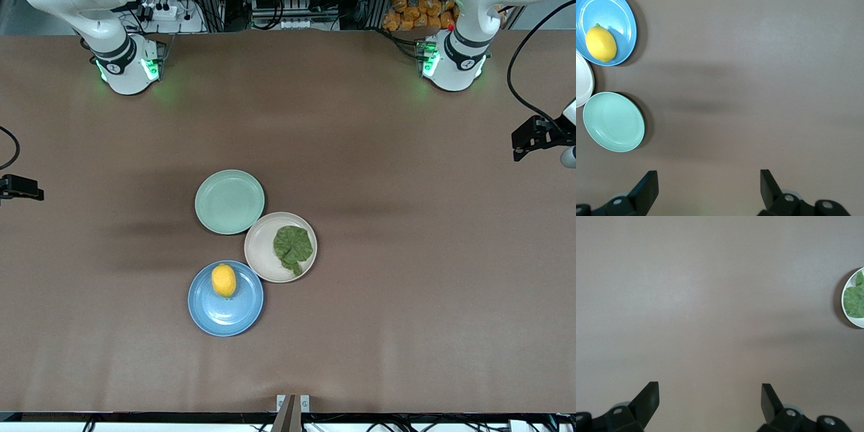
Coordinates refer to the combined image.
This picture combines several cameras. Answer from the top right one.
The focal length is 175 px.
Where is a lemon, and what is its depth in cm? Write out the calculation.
Pixel: (601, 43)
Opposite edges: (589, 52), (612, 36)
Apparent size = √((612 − 589)² + (52 − 36)²) = 28 px
Physical size ≈ 6.9 cm
Depth = focal length × physical size / apparent size = 175 × 6.9 / 28 = 43.1 cm
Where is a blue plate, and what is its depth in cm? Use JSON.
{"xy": [623, 20], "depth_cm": 45.5}
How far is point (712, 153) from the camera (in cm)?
55.3
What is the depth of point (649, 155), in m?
0.583
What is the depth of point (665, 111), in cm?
52.7
